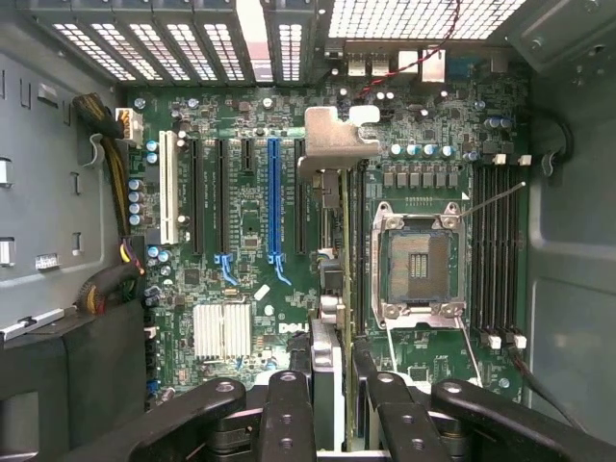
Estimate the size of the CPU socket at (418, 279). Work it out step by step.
True size ≈ 8.5 cm
Edge pixels: (418, 215), (418, 322)
Apparent size = 322 - 215 = 107 px
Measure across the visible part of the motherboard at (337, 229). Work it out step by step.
True size ≈ 31.7 cm
Edge pixels: (132, 229), (525, 229)
Apparent size = 525 - 132 = 393 px
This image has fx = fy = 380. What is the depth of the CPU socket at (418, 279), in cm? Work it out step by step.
Distance = focal length · true size / apparent size = 380 · 8.5 / 107 = 30.2 cm
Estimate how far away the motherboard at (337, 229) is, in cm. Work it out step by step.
Distance = focal length · true size / apparent size = 380 · 31.7 / 393 = 30.7 cm
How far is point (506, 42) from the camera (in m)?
0.27
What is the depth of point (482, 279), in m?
0.31
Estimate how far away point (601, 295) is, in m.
0.24
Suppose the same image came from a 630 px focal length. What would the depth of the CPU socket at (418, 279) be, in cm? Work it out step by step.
Distance = focal length · true size / apparent size = 630 · 8.5 / 107 = 50.0 cm
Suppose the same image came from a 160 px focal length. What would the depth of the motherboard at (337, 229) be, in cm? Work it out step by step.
Distance = focal length · true size / apparent size = 160 · 31.7 / 393 = 12.9 cm
